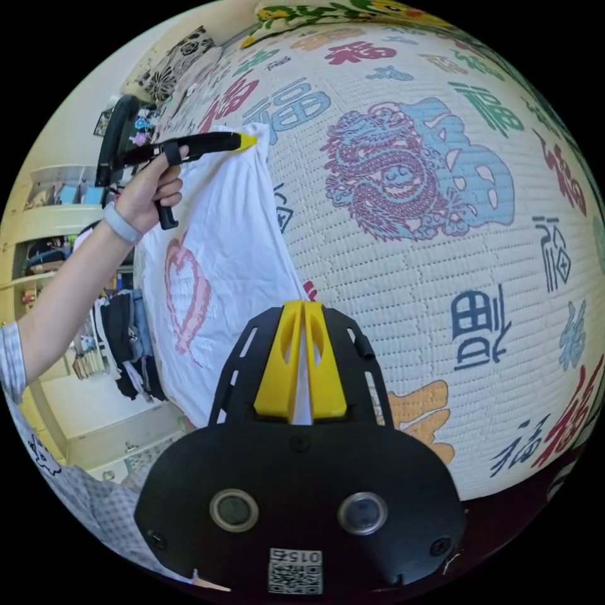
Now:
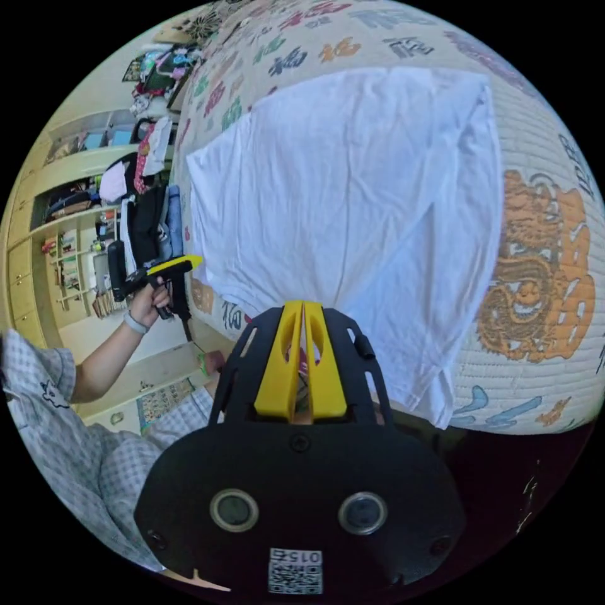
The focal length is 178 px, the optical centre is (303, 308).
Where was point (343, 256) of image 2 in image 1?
hidden
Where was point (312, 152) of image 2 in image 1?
[215, 341]
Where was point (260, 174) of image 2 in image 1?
[191, 336]
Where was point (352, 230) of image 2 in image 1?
hidden
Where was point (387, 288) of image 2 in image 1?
hidden
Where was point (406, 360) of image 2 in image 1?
hidden
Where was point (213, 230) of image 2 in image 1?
[172, 353]
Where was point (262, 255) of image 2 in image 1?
[205, 391]
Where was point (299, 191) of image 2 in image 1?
[214, 365]
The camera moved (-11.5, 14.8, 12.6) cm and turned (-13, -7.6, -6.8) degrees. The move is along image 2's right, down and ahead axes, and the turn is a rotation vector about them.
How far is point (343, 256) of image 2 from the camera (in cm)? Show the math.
Same point in image 1: hidden, so can't triangulate
Depth by eye ~ 17.0 cm
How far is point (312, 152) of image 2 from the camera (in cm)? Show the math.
Same point in image 1: (215, 341)
Lens distortion: too large to triangulate
Depth by eye ~ 15.4 cm
